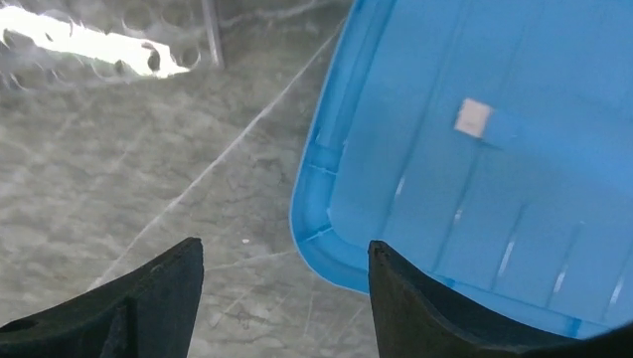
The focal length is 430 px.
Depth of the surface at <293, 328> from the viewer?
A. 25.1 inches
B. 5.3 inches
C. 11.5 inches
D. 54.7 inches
C. 11.5 inches
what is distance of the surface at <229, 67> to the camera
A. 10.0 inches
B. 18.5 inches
A. 10.0 inches
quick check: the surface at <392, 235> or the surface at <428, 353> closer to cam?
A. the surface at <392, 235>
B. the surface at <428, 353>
B. the surface at <428, 353>
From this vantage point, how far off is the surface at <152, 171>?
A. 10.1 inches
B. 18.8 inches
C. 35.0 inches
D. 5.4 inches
A. 10.1 inches
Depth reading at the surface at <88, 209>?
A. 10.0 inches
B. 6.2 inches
A. 10.0 inches
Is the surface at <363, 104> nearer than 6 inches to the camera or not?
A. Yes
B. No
B. No
